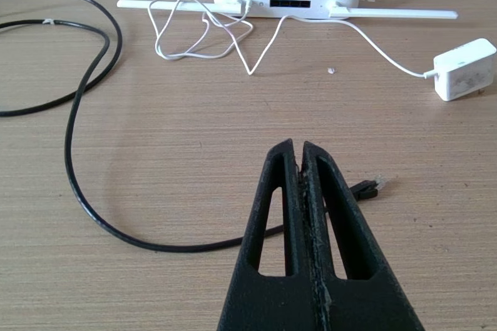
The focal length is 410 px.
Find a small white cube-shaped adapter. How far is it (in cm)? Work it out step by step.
Pixel: (464, 64)
Opposite edges: (434, 81), (493, 58)
Apparent span = √((493 - 434)² + (81 - 58)²) = 63 px
True span ≈ 6.4 cm
Depth = focal length × true span / apparent span = 410 × 6.4 / 63 = 41.7 cm
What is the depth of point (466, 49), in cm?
43.7
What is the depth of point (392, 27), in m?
0.554
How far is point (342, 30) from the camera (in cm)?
55.1
